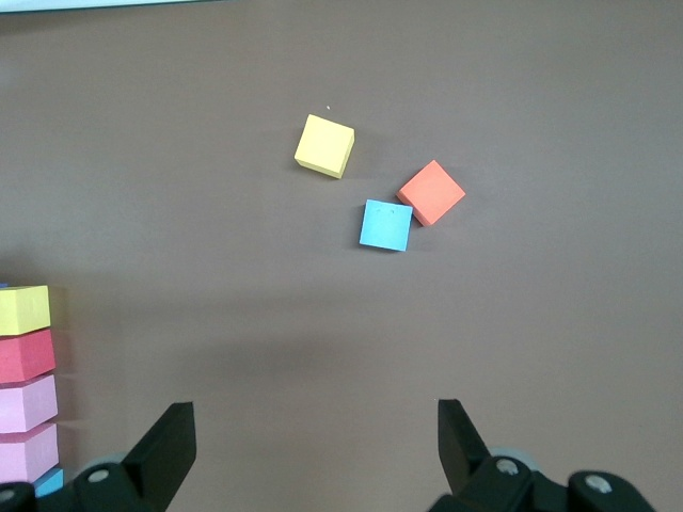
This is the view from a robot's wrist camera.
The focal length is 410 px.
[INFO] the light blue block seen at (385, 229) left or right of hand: right
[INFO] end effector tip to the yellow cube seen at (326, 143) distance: 42.7 cm
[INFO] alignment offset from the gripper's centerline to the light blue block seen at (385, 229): 6.9 cm right and 5.2 cm up
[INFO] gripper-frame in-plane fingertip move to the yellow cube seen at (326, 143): 0.9 cm left and 16.4 cm up
